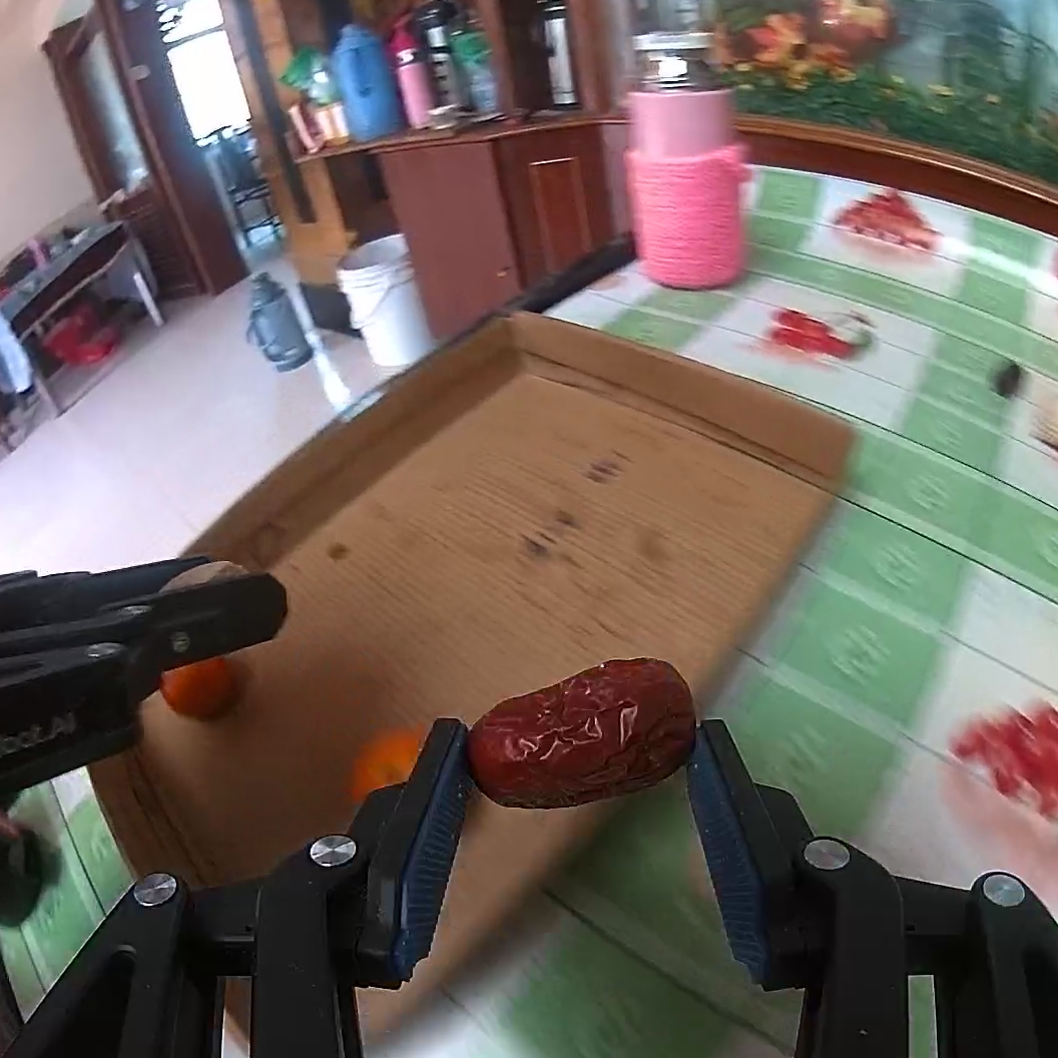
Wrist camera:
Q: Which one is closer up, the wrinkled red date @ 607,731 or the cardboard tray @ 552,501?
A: The wrinkled red date
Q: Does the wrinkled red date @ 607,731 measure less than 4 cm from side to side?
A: Yes
